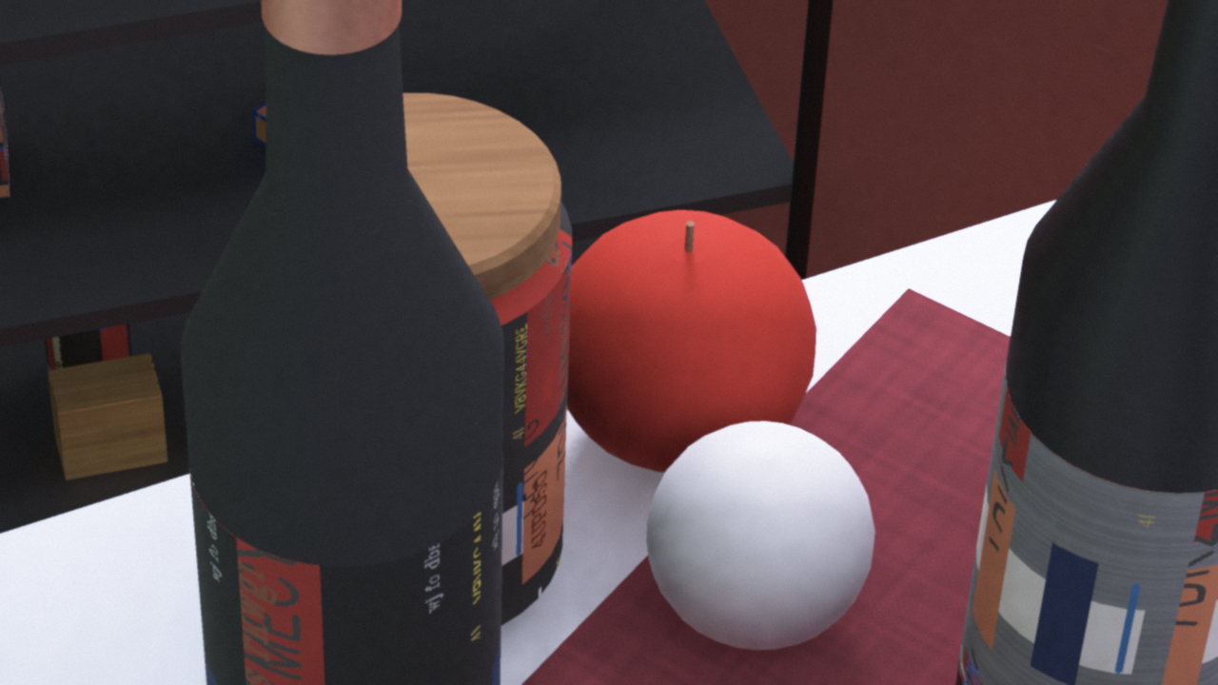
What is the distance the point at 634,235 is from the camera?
975mm

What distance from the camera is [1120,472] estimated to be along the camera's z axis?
792mm

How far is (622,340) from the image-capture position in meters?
0.96

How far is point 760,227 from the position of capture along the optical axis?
2527mm

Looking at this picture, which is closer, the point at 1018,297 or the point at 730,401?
the point at 1018,297

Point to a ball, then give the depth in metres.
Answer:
[760,536], 0.908 metres

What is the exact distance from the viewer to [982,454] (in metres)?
1.01

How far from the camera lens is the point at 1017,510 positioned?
82.6 cm

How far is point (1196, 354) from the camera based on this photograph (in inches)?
30.17

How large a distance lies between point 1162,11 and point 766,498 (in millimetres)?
1910

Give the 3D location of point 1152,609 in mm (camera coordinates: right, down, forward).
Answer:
(137, 67, 822)

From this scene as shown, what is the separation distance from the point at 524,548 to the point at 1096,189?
0.767 feet

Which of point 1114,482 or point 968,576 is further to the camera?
point 968,576

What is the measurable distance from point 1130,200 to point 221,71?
1560 millimetres

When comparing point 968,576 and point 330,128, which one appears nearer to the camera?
point 330,128

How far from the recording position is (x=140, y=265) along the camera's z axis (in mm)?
2116

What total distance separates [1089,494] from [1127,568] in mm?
25

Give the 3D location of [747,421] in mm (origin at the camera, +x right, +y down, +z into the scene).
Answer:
(41, 23, 965)
